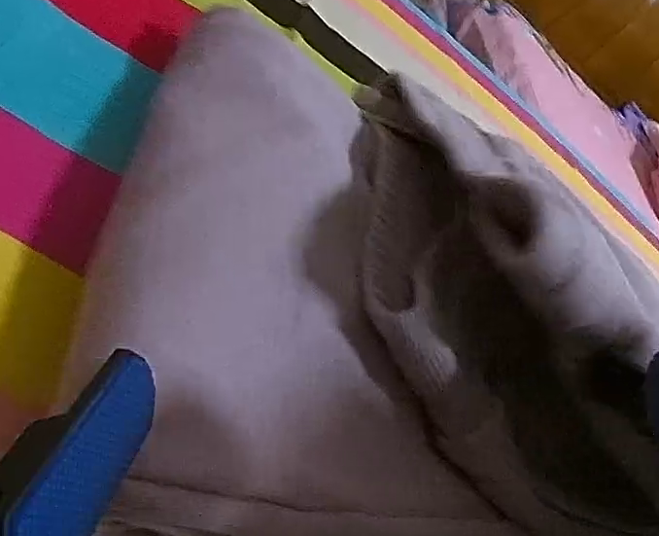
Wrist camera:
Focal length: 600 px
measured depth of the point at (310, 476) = 5.8 in
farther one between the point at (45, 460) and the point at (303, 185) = the point at (303, 185)
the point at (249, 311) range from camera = 6.3 in
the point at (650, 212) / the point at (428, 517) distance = 53.4 in
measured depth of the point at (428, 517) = 6.1 in
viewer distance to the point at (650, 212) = 50.4 in
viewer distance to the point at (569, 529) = 6.1 in
